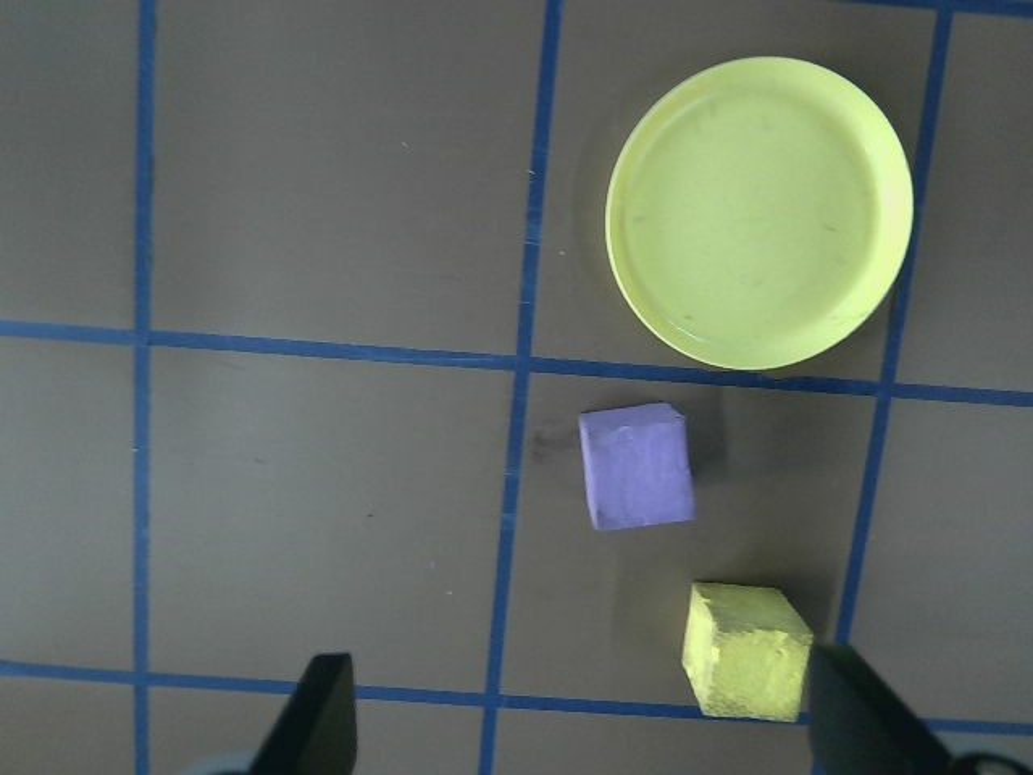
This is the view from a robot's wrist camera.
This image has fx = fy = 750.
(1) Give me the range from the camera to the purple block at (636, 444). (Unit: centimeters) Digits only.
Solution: 43.2
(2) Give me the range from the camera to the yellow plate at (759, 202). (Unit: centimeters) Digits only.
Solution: 46.1
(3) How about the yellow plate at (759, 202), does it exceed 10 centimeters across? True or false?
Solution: true
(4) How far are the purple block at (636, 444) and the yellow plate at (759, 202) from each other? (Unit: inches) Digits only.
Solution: 6.7
